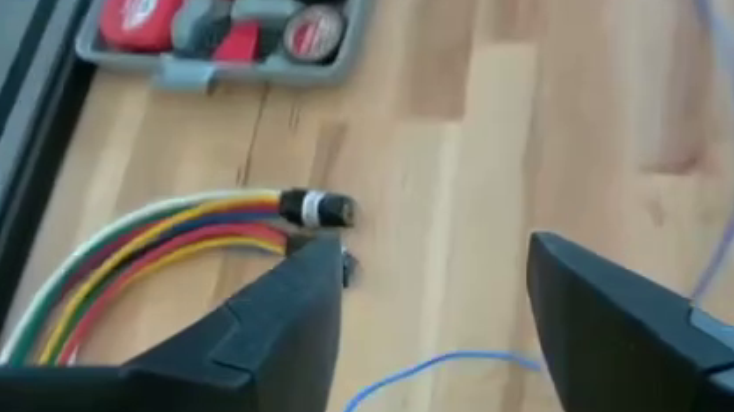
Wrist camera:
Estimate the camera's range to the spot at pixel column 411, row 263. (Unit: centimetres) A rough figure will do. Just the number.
31
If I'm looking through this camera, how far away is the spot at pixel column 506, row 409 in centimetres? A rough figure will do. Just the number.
27
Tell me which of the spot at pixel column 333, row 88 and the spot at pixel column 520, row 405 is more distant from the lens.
spot at pixel column 333, row 88
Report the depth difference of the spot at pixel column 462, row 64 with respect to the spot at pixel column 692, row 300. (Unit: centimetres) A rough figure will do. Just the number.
7
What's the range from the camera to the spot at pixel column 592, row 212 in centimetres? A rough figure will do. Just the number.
29
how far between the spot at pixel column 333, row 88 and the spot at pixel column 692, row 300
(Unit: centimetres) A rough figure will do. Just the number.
23
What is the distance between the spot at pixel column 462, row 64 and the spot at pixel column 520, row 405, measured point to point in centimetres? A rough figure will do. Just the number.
19
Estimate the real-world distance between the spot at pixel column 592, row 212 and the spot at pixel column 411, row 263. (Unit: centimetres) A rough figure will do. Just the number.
10
